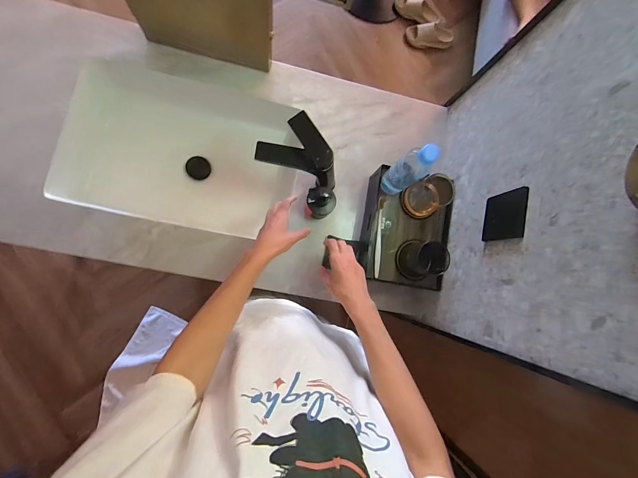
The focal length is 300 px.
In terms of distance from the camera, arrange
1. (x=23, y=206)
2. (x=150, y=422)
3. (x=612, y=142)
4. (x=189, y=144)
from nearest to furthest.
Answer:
(x=150, y=422), (x=612, y=142), (x=23, y=206), (x=189, y=144)

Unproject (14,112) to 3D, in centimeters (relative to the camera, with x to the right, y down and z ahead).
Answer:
(-67.5, -28.0, 67.5)

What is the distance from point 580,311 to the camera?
0.37 m

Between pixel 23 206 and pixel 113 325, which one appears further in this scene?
pixel 113 325

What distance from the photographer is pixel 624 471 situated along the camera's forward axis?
448mm

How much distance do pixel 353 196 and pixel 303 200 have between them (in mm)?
136

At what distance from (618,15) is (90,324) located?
201.7 cm

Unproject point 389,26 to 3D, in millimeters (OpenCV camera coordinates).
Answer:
(410, -1229, 1771)

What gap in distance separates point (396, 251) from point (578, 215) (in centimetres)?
33.9

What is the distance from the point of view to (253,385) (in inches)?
14.31

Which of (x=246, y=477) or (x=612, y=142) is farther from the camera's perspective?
(x=612, y=142)

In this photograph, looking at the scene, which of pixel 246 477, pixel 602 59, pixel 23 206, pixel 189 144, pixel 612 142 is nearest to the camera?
pixel 246 477

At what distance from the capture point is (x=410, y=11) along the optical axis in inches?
68.36

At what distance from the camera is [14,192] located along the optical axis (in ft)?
2.21

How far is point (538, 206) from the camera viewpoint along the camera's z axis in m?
0.47

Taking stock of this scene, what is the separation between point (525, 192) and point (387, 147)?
1.295 feet

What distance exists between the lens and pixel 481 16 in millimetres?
1727

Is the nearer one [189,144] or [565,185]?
[565,185]

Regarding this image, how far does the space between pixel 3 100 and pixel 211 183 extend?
463 millimetres

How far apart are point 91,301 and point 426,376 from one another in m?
1.60

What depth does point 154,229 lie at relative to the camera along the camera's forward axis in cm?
70.0

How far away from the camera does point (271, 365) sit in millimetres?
417

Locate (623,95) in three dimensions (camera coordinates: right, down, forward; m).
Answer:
(0.382, -0.180, 0.384)
